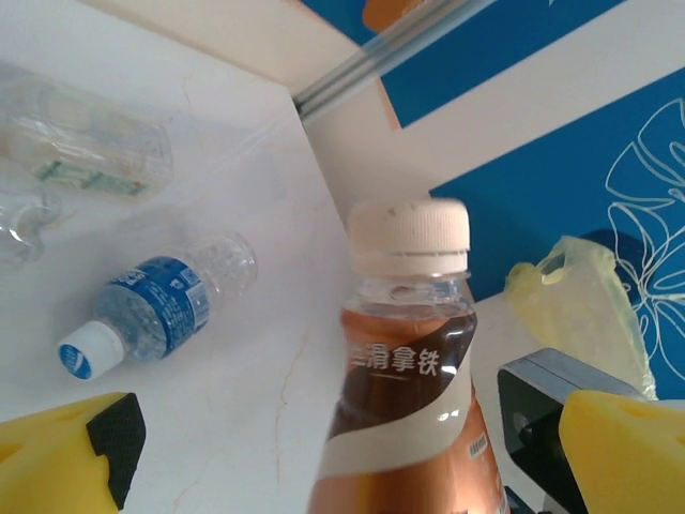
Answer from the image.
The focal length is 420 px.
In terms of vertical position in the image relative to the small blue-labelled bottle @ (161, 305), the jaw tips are further down.
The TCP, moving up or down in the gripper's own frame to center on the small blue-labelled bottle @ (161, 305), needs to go 7 cm down.
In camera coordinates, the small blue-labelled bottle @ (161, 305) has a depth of 27 cm.
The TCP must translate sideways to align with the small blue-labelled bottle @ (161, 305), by 12 cm left.
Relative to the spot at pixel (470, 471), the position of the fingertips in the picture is higher.
